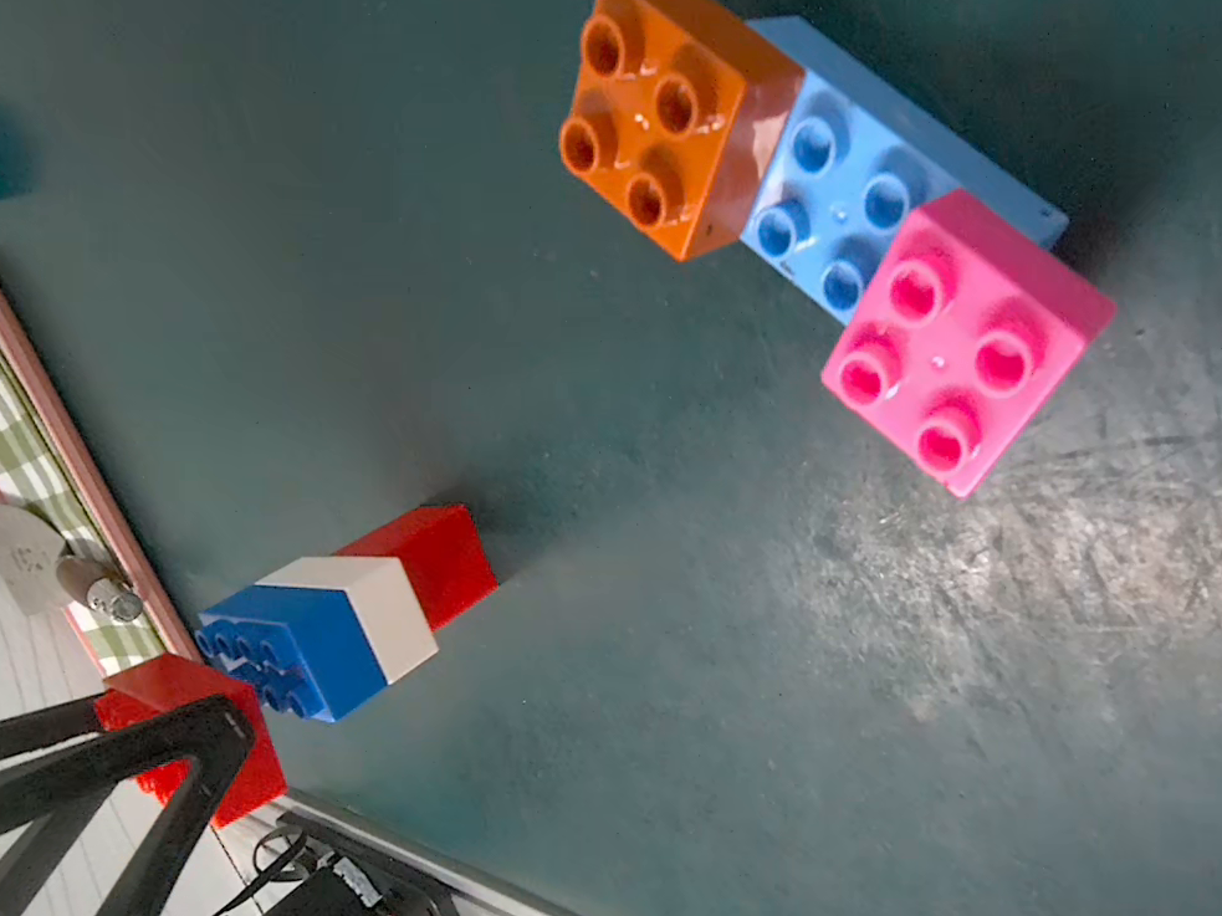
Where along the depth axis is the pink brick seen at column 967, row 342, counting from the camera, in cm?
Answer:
12.8 cm
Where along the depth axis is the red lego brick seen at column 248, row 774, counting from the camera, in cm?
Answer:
23.9 cm
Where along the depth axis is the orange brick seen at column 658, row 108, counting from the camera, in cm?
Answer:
13.7 cm
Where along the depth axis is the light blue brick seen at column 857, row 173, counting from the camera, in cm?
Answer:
14.7 cm
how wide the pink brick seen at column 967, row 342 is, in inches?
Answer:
1.2 in
